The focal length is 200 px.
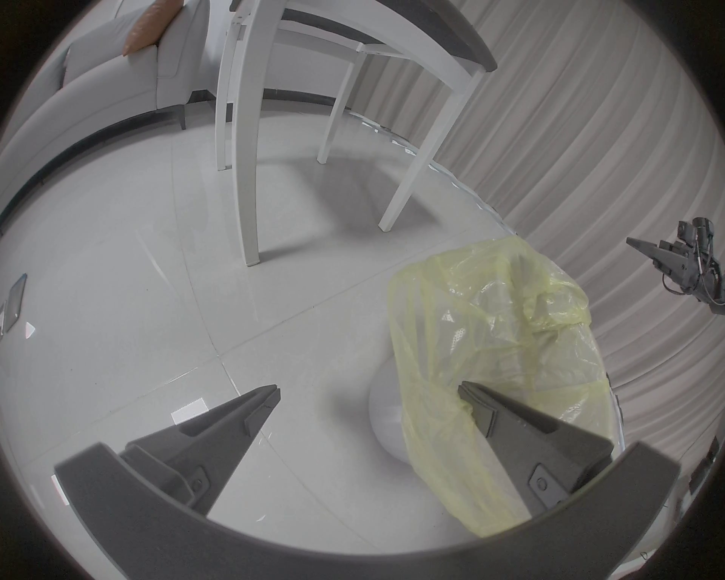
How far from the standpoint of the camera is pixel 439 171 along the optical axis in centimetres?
118.1

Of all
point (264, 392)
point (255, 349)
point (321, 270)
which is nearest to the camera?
point (264, 392)

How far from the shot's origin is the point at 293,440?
0.204 meters

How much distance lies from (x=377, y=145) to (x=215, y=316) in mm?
1230

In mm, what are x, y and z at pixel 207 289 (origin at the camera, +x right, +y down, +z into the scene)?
(-250, -4, 262)

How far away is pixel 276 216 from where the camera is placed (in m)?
0.395

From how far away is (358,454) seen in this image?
0.220 m

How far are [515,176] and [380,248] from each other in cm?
118.9

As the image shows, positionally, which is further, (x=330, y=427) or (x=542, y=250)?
(x=542, y=250)

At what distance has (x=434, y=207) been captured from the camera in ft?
2.440

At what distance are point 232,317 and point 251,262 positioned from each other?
0.101 m

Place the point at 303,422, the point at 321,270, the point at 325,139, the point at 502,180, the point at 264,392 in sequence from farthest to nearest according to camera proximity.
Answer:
the point at 502,180 → the point at 325,139 → the point at 321,270 → the point at 303,422 → the point at 264,392

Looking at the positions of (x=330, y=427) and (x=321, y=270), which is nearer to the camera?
(x=330, y=427)

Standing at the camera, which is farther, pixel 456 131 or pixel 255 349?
pixel 456 131

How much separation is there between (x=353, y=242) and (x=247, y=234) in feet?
0.766

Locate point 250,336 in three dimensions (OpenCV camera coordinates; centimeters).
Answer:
(-16.4, 6.4, 25.6)

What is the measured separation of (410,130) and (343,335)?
1.690 meters

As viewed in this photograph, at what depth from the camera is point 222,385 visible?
0.680ft

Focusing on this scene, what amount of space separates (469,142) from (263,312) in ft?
5.087

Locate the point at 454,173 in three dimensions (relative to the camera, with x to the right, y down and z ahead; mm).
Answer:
(651, -841, 1190)

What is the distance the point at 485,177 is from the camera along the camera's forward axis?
1080 mm

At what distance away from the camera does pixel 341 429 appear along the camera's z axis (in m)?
0.234

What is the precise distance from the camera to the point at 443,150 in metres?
1.140
